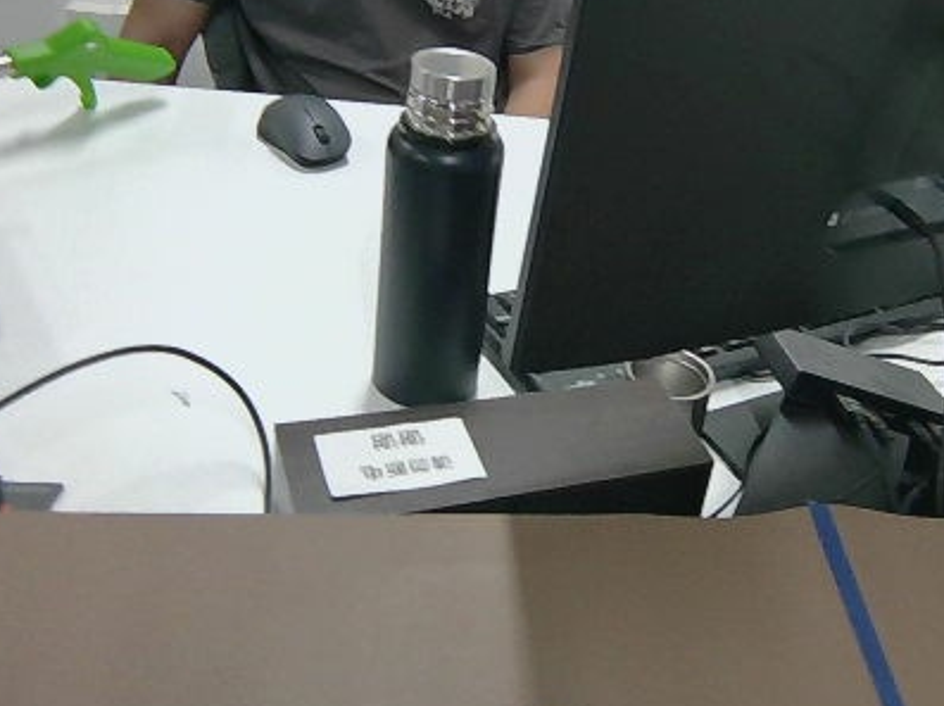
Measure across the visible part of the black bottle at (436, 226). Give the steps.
Physical size ≈ 6.3 cm
Edge pixels: (384, 221), (490, 232)
Size in pixels = √((490 - 384)² + (232 - 221)²) = 107 px
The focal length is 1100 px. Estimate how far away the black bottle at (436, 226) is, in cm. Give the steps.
Distance = focal length × physical size / size in pixels = 1100 × 6.3 / 107 = 64.8 cm
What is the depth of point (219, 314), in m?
0.763
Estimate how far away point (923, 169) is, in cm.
60.0
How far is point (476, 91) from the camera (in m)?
0.626
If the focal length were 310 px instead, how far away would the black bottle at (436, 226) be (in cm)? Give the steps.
Distance = focal length × physical size / size in pixels = 310 × 6.3 / 107 = 18.3 cm
